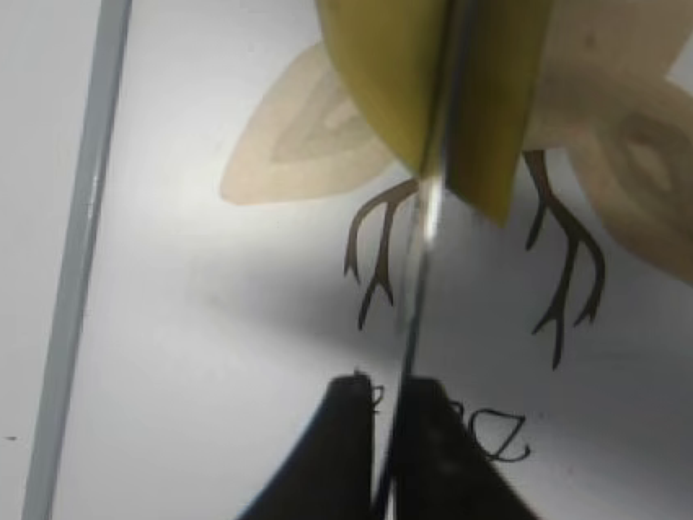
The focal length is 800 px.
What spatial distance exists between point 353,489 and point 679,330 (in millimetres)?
146

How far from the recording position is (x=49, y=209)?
21.5 cm

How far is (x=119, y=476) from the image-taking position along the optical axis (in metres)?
0.23

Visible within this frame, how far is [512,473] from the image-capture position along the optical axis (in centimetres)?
21.8

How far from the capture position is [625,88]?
195 mm

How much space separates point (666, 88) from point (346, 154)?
3.18 inches

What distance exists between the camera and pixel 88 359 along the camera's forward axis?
0.22 m

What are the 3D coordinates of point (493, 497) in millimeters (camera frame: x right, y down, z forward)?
(16, 25, 86)

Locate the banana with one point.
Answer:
(375, 10)

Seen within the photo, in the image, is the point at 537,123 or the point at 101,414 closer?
the point at 537,123

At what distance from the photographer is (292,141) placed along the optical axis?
0.667 feet

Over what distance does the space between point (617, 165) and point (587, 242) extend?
0.068ft

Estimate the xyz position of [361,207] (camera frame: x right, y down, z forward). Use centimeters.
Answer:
(0.4, -1.3, 20.6)

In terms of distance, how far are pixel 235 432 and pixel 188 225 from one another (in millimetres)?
58

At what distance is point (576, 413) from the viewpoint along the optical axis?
0.699 feet

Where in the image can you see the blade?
[431,212]

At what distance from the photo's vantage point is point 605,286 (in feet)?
0.67
